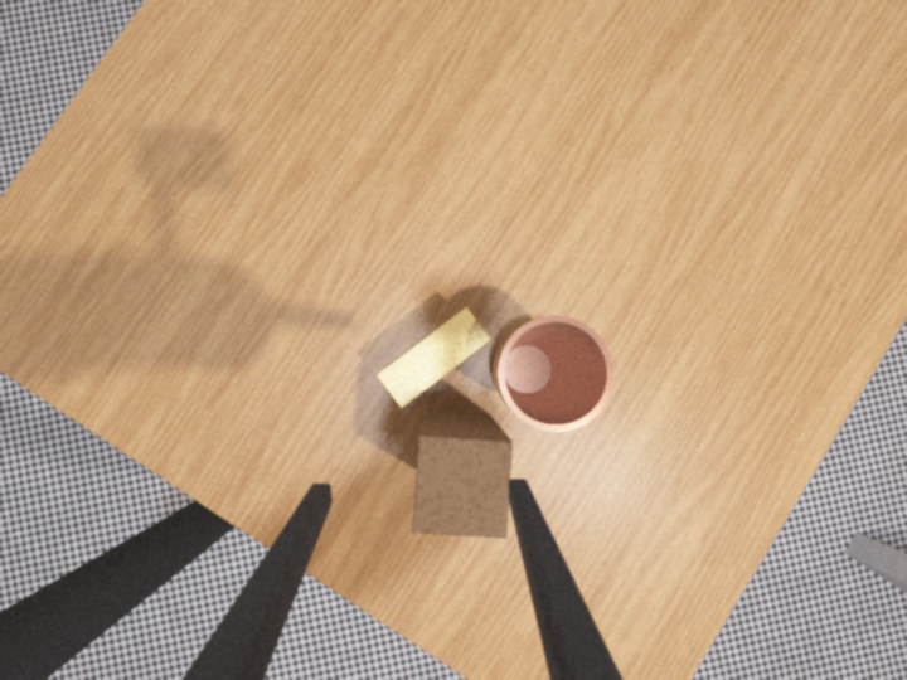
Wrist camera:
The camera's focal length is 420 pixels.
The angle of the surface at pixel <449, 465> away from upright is 90°.
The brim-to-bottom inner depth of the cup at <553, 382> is 9.8 centimeters.
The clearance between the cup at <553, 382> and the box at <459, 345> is 0.8 centimeters.
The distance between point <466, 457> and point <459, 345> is 10.0 centimeters.
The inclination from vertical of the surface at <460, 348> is 90°.
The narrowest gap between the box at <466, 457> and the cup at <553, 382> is 1.3 centimeters.
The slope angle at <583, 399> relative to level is 87°.
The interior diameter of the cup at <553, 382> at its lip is 6.9 centimeters.
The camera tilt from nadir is 3°.
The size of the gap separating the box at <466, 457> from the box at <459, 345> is 1.7 centimeters.
